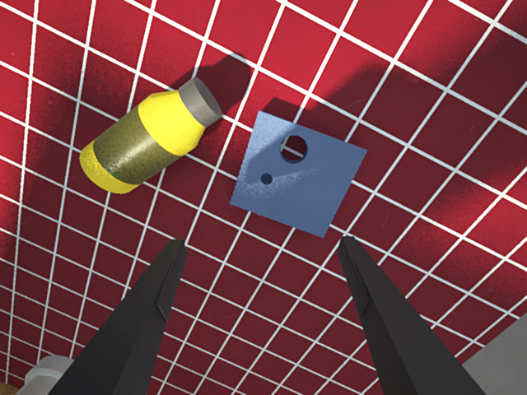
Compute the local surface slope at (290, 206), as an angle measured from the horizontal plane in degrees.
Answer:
0
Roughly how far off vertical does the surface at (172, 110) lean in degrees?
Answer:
65
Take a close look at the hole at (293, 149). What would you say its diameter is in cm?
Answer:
2.1
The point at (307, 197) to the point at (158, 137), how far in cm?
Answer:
11.5
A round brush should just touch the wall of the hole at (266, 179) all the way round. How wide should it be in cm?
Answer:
0.9
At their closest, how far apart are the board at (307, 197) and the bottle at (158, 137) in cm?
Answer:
2.4
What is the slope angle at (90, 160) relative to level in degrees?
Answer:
17
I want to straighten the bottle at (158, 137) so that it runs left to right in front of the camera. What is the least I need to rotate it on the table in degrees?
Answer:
31
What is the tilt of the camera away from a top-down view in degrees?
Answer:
20
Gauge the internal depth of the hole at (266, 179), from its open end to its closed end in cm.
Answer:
1.1
